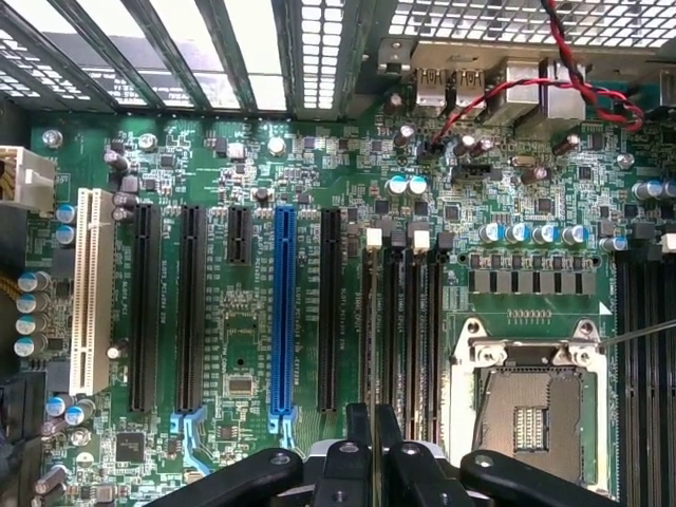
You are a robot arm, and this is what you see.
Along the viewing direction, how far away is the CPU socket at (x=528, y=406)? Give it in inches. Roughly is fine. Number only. 8
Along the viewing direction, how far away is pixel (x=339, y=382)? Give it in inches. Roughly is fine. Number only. 7
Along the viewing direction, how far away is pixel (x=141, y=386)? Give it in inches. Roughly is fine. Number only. 7
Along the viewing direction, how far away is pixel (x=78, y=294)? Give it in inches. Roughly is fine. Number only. 7
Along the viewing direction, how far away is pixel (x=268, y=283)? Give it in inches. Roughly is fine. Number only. 8
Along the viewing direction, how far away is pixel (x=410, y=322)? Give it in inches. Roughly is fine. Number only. 7
